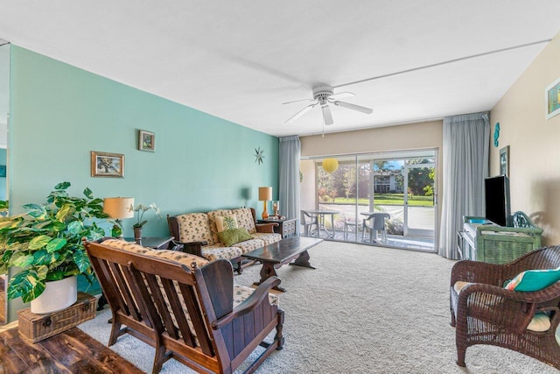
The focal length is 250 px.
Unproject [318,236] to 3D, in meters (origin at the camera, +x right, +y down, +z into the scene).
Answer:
(0.99, 1.27, 6.29)

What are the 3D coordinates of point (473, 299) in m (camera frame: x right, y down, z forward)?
(1.40, 0.81, 1.79)

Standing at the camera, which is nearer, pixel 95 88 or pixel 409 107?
pixel 95 88

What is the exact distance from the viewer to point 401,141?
511cm

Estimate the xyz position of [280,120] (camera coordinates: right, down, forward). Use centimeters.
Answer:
(1, -129, 478)

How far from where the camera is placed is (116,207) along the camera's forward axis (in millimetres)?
2498

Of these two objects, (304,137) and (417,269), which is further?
(304,137)

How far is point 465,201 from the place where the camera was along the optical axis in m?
4.41

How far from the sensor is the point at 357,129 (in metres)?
5.52

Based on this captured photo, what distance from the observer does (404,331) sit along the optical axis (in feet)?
7.33

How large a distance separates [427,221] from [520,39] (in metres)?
4.18

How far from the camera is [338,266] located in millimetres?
4016

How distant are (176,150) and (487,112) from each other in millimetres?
5240

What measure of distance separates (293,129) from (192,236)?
10.4 feet

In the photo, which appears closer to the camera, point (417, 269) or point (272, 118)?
point (417, 269)

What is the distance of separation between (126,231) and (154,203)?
50 centimetres

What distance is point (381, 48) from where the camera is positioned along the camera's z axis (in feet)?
7.51

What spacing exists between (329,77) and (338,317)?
2613 millimetres

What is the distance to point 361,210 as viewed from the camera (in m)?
5.93

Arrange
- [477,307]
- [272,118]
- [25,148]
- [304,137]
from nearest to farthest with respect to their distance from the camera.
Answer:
[477,307] → [25,148] → [272,118] → [304,137]

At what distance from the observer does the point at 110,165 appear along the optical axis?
2977 mm

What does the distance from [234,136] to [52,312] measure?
12.0 feet

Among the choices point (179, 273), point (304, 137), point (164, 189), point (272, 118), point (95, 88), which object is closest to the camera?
point (179, 273)
